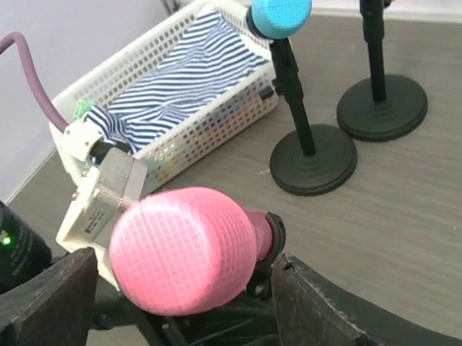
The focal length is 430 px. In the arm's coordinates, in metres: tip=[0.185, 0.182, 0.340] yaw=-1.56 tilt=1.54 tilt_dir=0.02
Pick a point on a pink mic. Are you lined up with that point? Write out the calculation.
Pink mic: pixel (189, 243)
Going straight down, the gripper lands at: (182, 260)
Gap right in the image ≈ 0.013 m
Gap up in the image ≈ -0.012 m (measured parallel to the ground, though from here the point appears above the landing spot)
Image right, in the arm's axes = (cos(yaw), sin(yaw)) = (cos(-1.56), sin(-1.56)) = (0.011, -1.000)
Image up, in the arm's axes = (-sin(yaw), cos(yaw)) = (1.000, 0.011)
Move = gap right × image right + gap up × image up = 0.013 × (0.011, -1.000) + (-0.012) × (1.000, 0.011) = (-0.012, -0.013) m
Target = tip + move = (0.185, 0.182) + (-0.012, -0.013) = (0.173, 0.169) m
Length of the move = √((-0.012)² + (-0.013)²) = 0.018 m
Lined up (within 0.02 m)? 0.018 < 0.02, so yes
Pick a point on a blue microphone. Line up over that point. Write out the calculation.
Blue microphone: pixel (279, 11)
Going straight down, the gripper lands at: (182, 260)
Gap right in the image ≈ 0.052 m
Gap up in the image ≈ 0.230 m
Image right, in the arm's axes = (cos(yaw), sin(yaw)) = (cos(-1.56), sin(-1.56)) = (0.011, -1.000)
Image up, in the arm's axes = (-sin(yaw), cos(yaw)) = (1.000, 0.011)
Move = gap right × image right + gap up × image up = 0.052 × (0.011, -1.000) + 0.230 × (1.000, 0.011) = (0.231, -0.049) m
Target = tip + move = (0.185, 0.182) + (0.231, -0.049) = (0.416, 0.133) m
Length of the move = √(0.231² + (-0.049)²) = 0.236 m
Lined up to begin with (within 0.02 m)? 0.236 ≥ 0.02, so no
